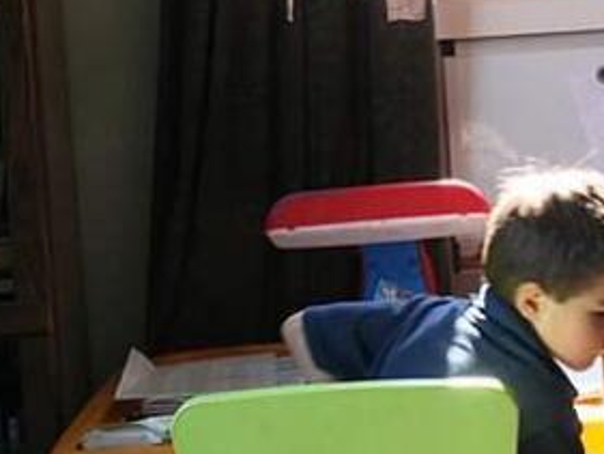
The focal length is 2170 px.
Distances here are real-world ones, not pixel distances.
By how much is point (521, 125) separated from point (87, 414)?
0.76m

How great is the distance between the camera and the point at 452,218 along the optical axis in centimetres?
253

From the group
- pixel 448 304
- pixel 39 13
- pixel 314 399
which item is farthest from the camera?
pixel 39 13

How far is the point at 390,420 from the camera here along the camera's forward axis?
1815mm

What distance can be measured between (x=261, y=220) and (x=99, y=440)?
1.82 feet

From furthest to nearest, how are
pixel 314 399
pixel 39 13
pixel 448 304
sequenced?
1. pixel 39 13
2. pixel 448 304
3. pixel 314 399

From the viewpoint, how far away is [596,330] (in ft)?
6.91

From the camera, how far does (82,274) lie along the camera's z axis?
295 cm

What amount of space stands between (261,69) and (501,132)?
0.35 metres

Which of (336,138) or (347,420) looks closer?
(347,420)

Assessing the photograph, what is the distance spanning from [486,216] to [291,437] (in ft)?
2.41

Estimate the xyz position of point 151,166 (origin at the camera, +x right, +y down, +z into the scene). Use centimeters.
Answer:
(-21, -8, 296)

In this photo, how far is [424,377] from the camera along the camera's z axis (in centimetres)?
211

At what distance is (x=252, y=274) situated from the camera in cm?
287

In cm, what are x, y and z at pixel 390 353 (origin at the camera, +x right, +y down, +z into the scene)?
(9, 13, 217)

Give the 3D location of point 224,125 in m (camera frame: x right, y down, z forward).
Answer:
(-0.10, -0.13, 2.84)

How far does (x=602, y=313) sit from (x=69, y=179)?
103cm

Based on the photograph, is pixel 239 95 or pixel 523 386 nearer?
pixel 523 386

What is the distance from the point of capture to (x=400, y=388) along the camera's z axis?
5.93 feet

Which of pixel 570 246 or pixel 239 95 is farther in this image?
pixel 239 95

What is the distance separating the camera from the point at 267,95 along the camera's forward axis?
9.36 feet

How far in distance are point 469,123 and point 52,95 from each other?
57 centimetres

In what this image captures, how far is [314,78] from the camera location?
2849 millimetres
